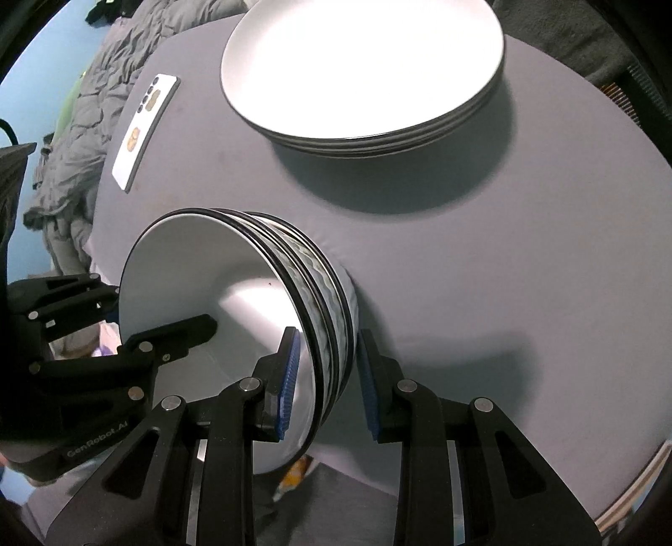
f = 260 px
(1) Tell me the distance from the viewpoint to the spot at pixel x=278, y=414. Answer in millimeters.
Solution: 67
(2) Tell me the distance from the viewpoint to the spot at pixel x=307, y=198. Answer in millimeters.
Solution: 170
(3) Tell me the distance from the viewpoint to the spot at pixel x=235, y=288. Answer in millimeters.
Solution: 157
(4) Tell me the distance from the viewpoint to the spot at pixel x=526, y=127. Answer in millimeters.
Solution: 111
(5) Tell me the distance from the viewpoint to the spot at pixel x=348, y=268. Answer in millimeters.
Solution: 165
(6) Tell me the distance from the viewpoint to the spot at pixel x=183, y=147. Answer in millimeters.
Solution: 211
